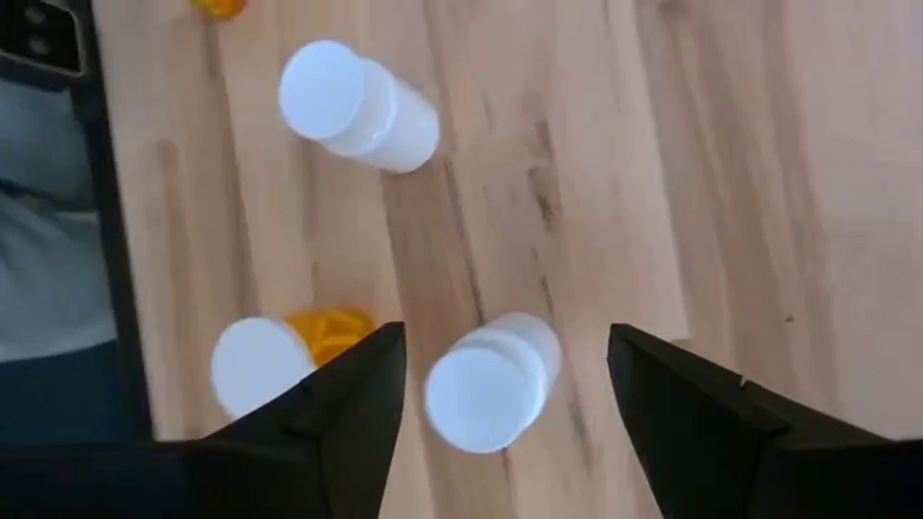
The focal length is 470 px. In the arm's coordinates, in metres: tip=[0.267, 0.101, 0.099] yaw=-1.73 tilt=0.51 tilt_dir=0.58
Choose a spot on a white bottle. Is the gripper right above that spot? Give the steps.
White bottle: at (491, 382)
Where the gripper would land: (576, 303)
Offset right in the image ≈ -0.019 m
Offset up in the image ≈ -0.022 m
Image right, in the arm's axes = (cos(yaw), sin(yaw)) = (cos(-1.73), sin(-1.73)) = (-0.159, -0.987)
Image up, in the arm's axes = (-sin(yaw), cos(yaw)) = (0.987, -0.159)
Move = offset right * image right + offset up * image up = -0.019 * (-0.159, -0.987) + (-0.022) * (0.987, -0.159) = (-0.019, 0.022) m
Target = tip + move = (0.267, 0.101) + (-0.019, 0.022) = (0.248, 0.123) m
Distance to move = sqrt((-0.019)^2 + 0.022^2) = 0.029 m
Lined up (within 0.02 m)? 0.029 >= 0.02, so no
